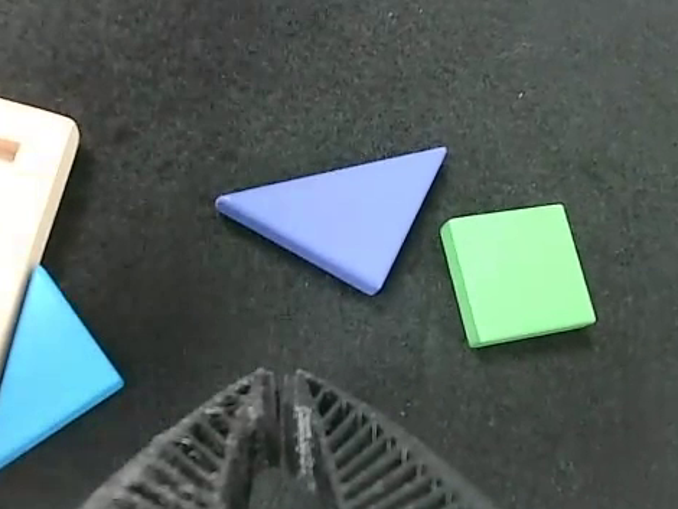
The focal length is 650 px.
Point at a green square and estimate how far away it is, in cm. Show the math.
Position in the image: (517, 276)
Endpoints: (501, 210), (533, 337)
Span in pixels = sqrt((533 - 501)**2 + (337 - 210)**2) = 131 px
Actual span ~ 3.6 cm
Depth = focal length * actual span / span in pixels = 650 * 3.6 / 131 = 17.9 cm
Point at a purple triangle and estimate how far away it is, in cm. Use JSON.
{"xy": [345, 214], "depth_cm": 17.3}
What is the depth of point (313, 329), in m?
0.171
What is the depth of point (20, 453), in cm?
14.6
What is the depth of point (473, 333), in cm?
17.3
